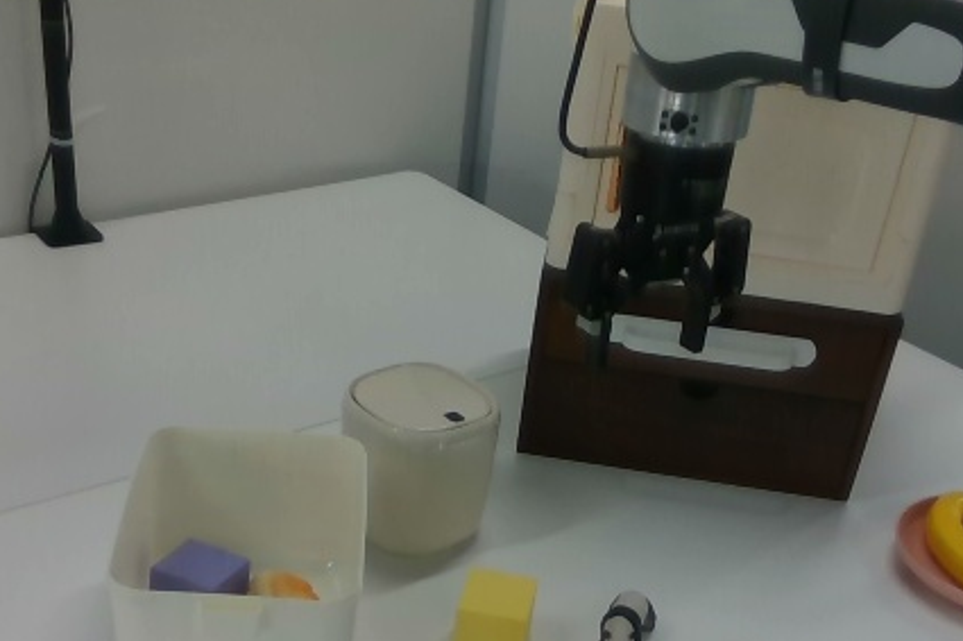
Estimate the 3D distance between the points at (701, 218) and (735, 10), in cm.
21.8
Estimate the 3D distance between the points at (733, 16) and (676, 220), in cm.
21.3
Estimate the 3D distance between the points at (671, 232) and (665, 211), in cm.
3.5
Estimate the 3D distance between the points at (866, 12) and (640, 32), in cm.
14.1
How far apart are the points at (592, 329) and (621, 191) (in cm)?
9.9
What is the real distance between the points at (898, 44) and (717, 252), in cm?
35.0
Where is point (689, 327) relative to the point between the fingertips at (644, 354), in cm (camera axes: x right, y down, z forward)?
3.7, -2.3, 1.5
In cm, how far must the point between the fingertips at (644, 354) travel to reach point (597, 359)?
5.0
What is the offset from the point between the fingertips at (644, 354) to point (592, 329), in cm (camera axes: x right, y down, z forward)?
-4.4, -1.3, -4.3
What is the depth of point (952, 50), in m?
0.676
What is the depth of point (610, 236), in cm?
96.8
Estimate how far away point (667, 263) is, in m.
0.996
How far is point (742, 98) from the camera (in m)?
0.918
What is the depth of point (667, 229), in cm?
98.2
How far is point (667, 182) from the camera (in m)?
0.943
